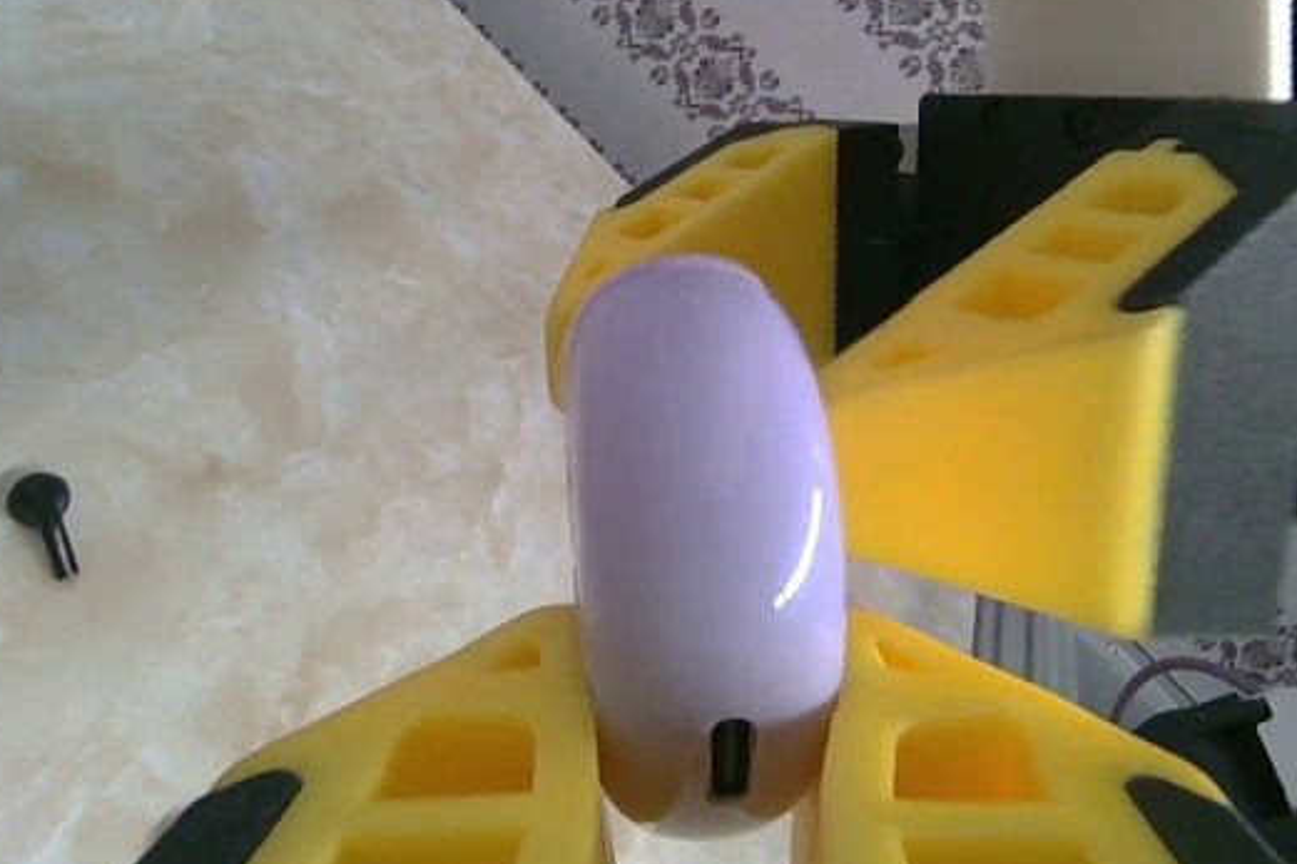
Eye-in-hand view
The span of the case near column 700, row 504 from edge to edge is 2.0 centimeters.
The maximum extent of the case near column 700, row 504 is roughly 4.5 centimeters.
